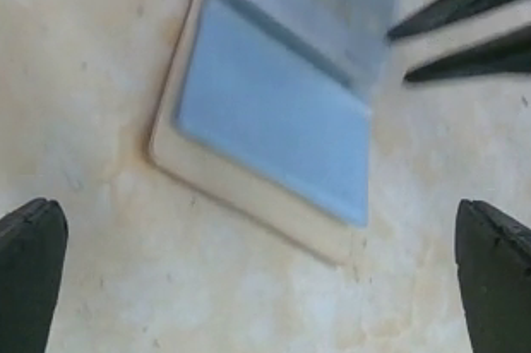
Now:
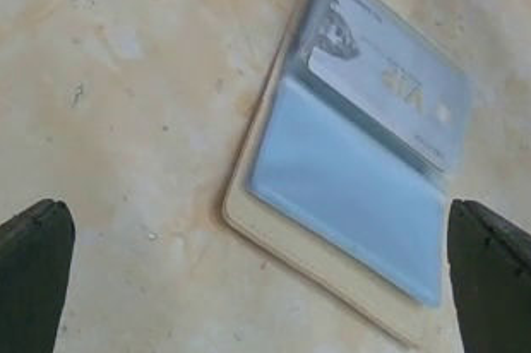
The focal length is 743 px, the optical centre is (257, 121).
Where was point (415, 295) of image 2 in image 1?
[343, 217]
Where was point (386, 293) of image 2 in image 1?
[314, 217]
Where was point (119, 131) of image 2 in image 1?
[34, 74]
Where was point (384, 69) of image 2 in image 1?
out of view
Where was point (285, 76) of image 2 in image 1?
out of view
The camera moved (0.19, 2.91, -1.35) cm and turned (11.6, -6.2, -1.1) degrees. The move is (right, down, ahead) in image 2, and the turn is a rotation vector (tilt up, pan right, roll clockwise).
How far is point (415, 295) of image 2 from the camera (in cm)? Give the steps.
Match in image 1: (343, 217)
Lens distortion: small
With the camera's turn undone = (343, 217) rotated by (-11.6, 6.2, 1.1) degrees = (429, 383)
Disparity in y = 383 - 295 = 88 px
Pixels from centre = 383 - 121 = 262 px
Depth = (focal length * move down - pixels from centre * move ahead) / disparity = (743 * 2.91 - 262 * (-1.35)) / 88 = (2162.13 - (-353.7)) / 88 = 2515.83 / 88 = 28.6 cm
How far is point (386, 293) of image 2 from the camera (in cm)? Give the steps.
Match in image 1: (314, 217)
Lens distortion: small
With the camera's turn undone = (314, 217) rotated by (-11.6, 6.2, 1.1) degrees = (398, 381)
Disparity in y = 381 - 293 = 88 px
Pixels from centre = 381 - 121 = 260 px
Depth = (focal length * move down - pixels from centre * move ahead) / disparity = (743 * 2.91 - 260 * (-1.35)) / 88 = (2162.13 - (-351)) / 88 = 2513.13 / 88 = 28.6 cm
